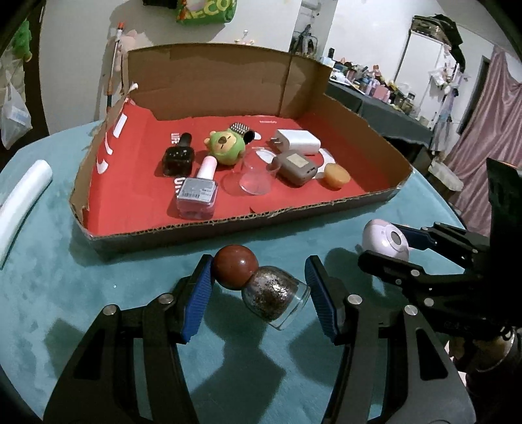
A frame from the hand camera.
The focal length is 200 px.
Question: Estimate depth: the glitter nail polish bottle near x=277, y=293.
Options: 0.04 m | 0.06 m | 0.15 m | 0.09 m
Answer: 0.09 m

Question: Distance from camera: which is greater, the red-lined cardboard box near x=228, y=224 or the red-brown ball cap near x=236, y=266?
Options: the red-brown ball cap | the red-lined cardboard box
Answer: the red-lined cardboard box

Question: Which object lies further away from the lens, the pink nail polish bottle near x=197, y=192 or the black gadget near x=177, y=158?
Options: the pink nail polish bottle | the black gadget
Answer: the black gadget

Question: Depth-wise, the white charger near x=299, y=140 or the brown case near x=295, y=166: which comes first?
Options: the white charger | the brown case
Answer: the brown case

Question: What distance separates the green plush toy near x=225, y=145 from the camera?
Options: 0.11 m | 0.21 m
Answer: 0.21 m

